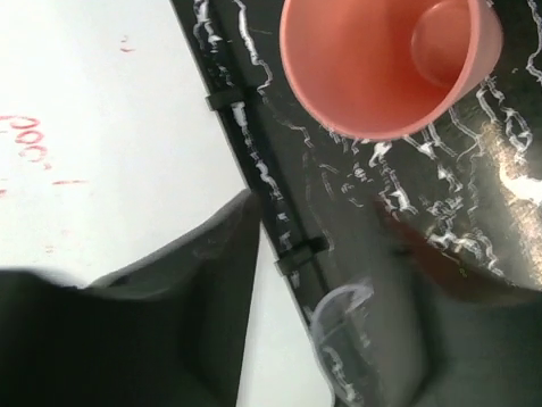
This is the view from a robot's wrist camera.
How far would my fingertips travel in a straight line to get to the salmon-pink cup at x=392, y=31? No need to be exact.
It's 6 in.

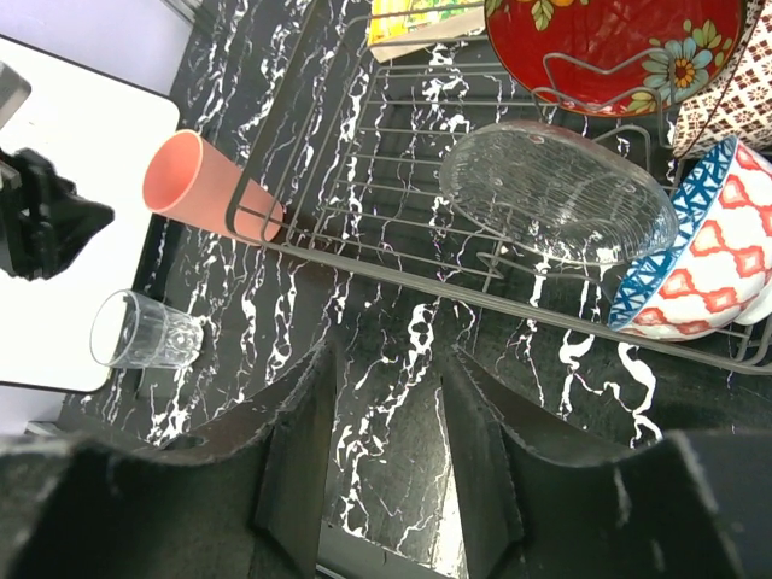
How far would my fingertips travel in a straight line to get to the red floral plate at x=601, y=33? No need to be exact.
It's 12 in.

